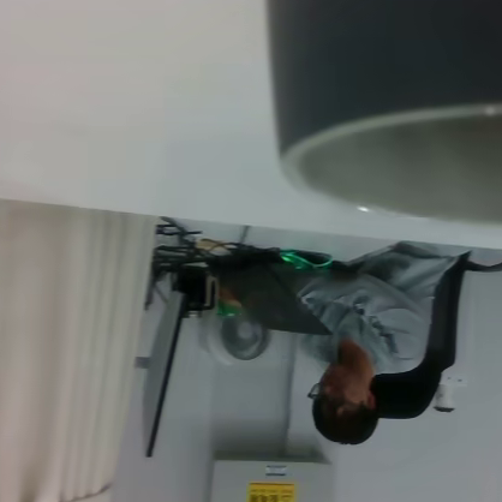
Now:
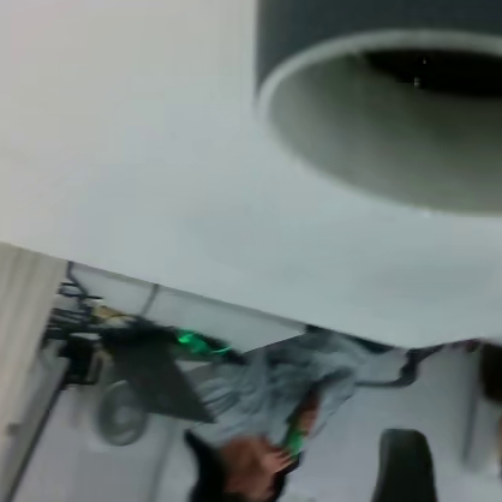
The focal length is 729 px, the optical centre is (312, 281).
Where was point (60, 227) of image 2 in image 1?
[137, 188]
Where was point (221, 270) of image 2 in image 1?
[304, 203]
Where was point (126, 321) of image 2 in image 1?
[228, 248]
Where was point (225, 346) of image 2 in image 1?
[326, 260]
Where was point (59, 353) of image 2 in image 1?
[173, 286]
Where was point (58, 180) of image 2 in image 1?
[121, 148]
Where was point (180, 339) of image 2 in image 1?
[283, 258]
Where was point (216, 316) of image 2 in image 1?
[313, 232]
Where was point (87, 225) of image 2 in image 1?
[161, 182]
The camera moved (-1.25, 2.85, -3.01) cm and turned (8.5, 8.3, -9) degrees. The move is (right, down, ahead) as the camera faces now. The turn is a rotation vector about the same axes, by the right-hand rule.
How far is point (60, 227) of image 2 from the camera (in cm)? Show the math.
Match in image 1: (137, 188)
Lens distortion: small
Corrected for the turn = (137, 188) rotated by (-8.5, -8.3, 9) degrees = (32, 259)
Disparity in y = 259 - 227 = 32 px
Pixels from centre = 259 - 281 = -22 px
Depth = (focal length × move down - pixels from centre × move ahead) / disparity = (729 × 2.85 - (-22) × (-3.01)) / 32 = (2077.65 - 66.22) / 32 = 2011.43 / 32 = 62.9 cm
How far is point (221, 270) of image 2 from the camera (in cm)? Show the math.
Match in image 1: (304, 203)
Lens distortion: small
Corrected for the turn = (304, 203) rotated by (-8.5, -8.3, 9) degrees = (202, 302)
Disparity in y = 302 - 270 = 32 px
Pixels from centre = 302 - 281 = 21 px
Depth = (focal length × move down - pixels from centre × move ahead) / disparity = (729 × 2.85 - 21 × (-3.01)) / 32 = (2077.65 - (-63.21)) / 32 = 2140.86 / 32 = 66.9 cm
